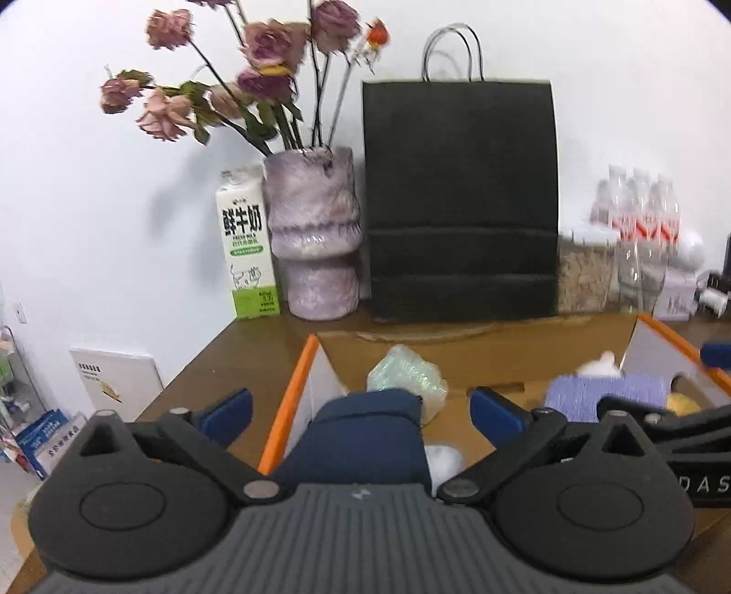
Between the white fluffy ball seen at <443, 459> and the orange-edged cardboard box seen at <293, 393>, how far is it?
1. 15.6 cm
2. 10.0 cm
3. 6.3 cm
2.
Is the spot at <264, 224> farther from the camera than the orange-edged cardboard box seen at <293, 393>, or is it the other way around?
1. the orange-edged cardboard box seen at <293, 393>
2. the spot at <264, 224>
2.
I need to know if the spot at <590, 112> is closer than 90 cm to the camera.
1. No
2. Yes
2.
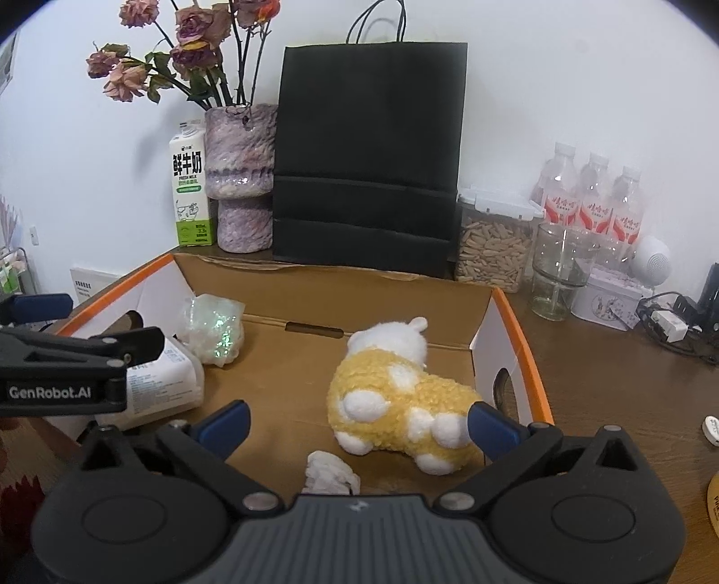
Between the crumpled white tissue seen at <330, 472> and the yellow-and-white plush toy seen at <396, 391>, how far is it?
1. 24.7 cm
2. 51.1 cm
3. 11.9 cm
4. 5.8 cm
4.
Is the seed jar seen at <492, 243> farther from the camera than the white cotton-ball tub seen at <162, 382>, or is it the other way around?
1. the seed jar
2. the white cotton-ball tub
1.
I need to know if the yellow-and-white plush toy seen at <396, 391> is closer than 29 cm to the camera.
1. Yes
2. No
1.
